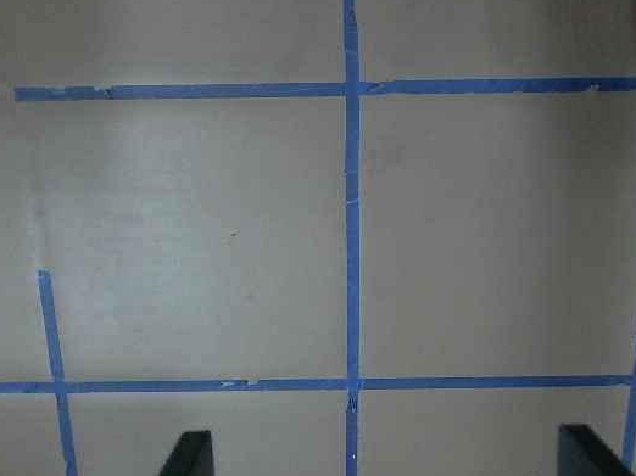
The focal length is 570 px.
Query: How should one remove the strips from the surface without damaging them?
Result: Lift one end of a strip and peel it back slowly at a low angle to avoid tearing it.
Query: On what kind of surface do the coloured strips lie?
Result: The blue strips lie on a flat, plain greyish-beige surface.
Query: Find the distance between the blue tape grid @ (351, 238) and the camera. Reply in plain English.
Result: The camera is separated from the blue tape grid @ (351, 238) by 0.439 meters.
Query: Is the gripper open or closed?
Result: It is open.
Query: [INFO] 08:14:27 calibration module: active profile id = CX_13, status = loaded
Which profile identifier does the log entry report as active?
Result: CX_13
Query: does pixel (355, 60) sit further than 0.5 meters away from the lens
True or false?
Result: false
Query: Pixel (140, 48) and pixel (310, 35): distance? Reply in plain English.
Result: A string stretched from pixel (140, 48) to pixel (310, 35) would measure 0.122 meters.
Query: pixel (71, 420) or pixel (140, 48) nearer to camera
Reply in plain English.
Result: Between pixel (71, 420) and pixel (140, 48), the one that comes first in depth is pixel (140, 48).
